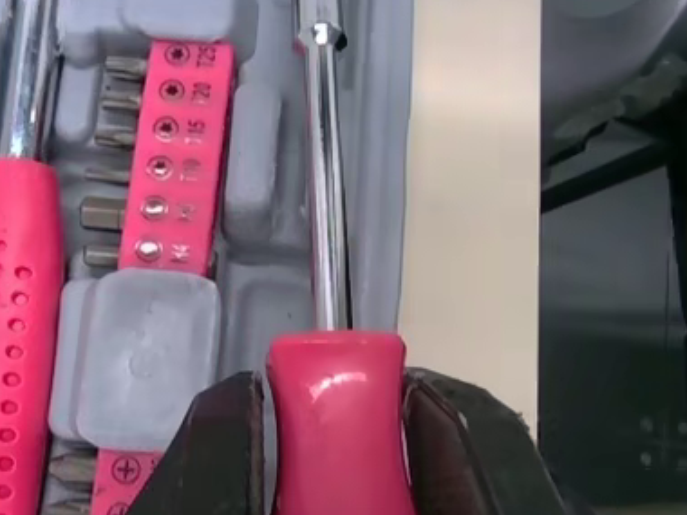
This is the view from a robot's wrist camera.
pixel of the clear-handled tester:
not found
